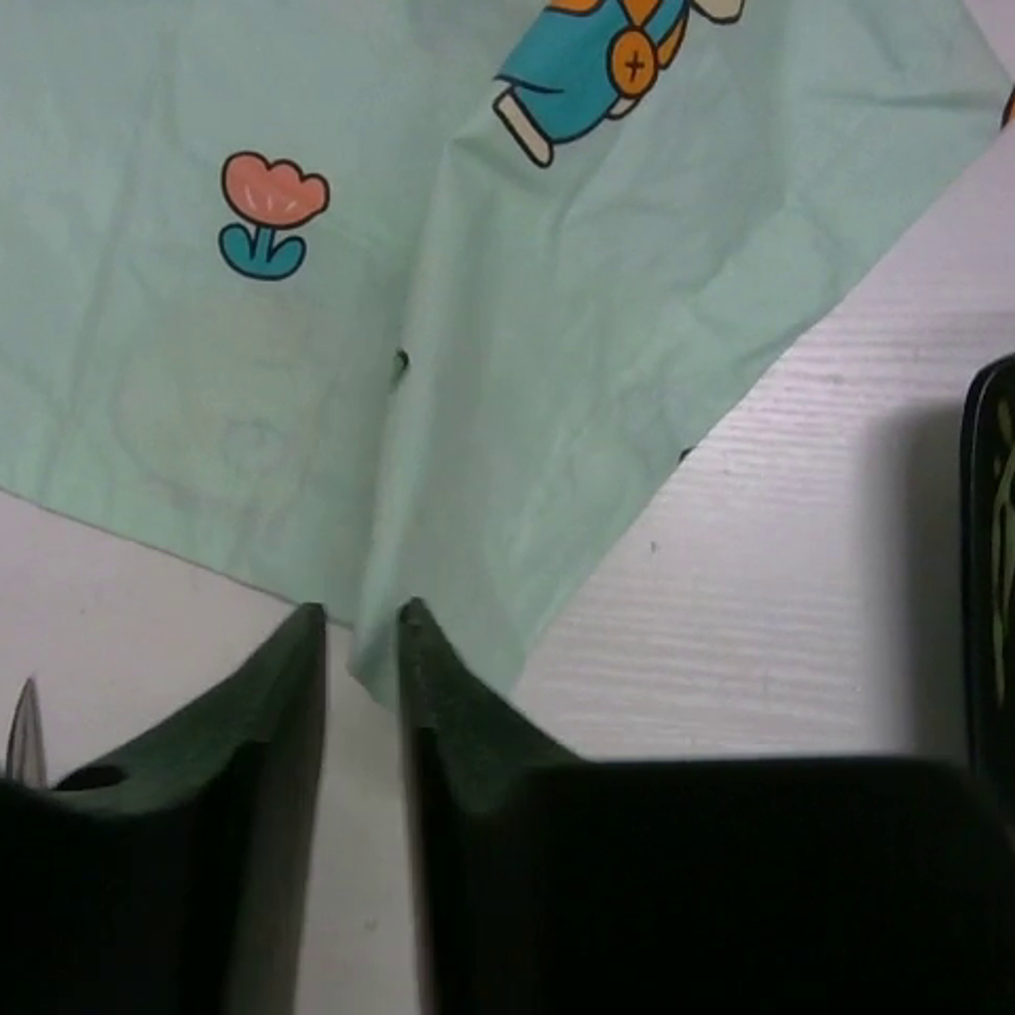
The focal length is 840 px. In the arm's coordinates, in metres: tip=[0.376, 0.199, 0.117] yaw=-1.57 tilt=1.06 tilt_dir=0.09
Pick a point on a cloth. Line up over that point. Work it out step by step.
Cloth: pixel (134, 318)
Going straight down, the gripper lands at: (422, 636)
Error right in the image ≈ -0.085 m
Error up in the image ≈ 0.097 m
Image right, in the arm's axes = (cos(yaw), sin(yaw)) = (cos(-1.57), sin(-1.57)) = (0.001, -1.000)
Image up, in the arm's axes = (-sin(yaw), cos(yaw)) = (1.000, 0.001)
Move = error right × image right + error up × image up = -0.085 × (0.001, -1.000) + 0.097 × (1.000, 0.001) = (0.097, 0.085) m
Goal = tip + move = (0.376, 0.199) + (0.097, 0.085) = (0.473, 0.284) m
Length of the move = √(0.097² + 0.085²) = 0.129 m
Already lined up (within 0.02 m)? 0.129 ≥ 0.02, so no
